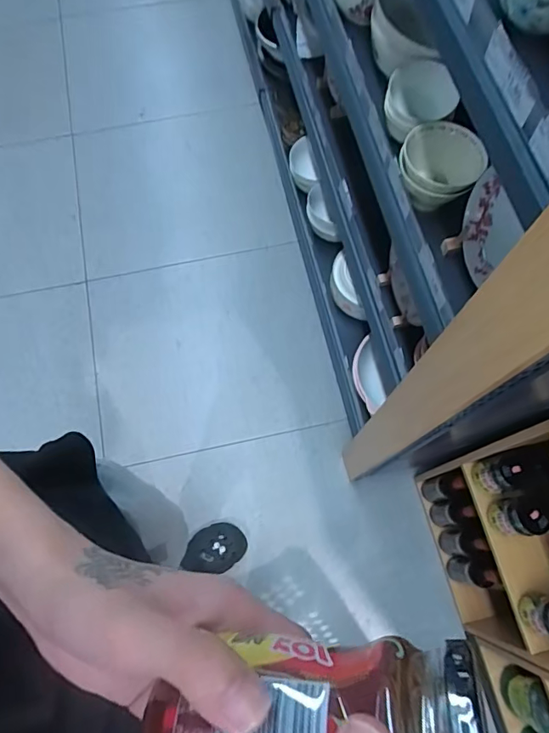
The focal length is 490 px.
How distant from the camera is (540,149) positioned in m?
0.473

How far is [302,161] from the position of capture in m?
1.442

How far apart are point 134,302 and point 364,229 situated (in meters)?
0.787

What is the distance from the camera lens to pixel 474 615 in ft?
4.177

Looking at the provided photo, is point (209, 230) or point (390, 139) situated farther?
point (209, 230)

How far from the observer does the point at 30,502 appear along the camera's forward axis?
0.268 m

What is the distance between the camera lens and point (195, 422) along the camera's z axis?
1444mm

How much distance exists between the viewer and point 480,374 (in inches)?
19.06

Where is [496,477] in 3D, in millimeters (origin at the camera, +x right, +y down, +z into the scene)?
(409, 204, 901)

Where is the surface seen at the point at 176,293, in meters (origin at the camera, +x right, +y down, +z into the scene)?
(-0.320, -0.237, 1.597)

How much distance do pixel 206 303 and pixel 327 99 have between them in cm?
69.0

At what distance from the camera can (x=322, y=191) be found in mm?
1419

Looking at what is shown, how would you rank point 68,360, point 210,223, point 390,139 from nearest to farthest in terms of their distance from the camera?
1. point 390,139
2. point 68,360
3. point 210,223

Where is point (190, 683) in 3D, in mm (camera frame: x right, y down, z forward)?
(-29, 108, 167)

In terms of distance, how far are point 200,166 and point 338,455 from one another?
1131 millimetres

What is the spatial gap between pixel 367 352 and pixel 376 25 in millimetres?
693

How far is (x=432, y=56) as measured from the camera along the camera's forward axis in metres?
0.795

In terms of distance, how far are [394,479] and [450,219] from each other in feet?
2.492

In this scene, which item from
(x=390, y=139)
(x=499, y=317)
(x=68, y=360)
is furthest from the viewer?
(x=68, y=360)

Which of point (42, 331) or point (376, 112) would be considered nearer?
point (376, 112)

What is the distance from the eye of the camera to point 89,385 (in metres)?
1.467

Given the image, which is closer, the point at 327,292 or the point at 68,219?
the point at 327,292

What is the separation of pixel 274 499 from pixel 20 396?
0.799m
